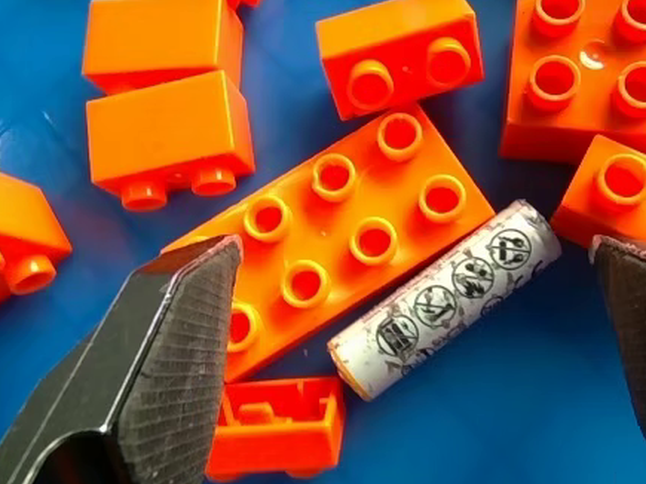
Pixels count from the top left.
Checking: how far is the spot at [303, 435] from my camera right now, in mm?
106 millimetres

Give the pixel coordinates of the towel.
I can't tell, because I don't see any towel.

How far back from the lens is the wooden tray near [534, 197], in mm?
This photo doesn't show any wooden tray.

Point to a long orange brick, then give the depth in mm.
[334, 239], 116 millimetres

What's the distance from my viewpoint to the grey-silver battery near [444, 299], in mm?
107 millimetres

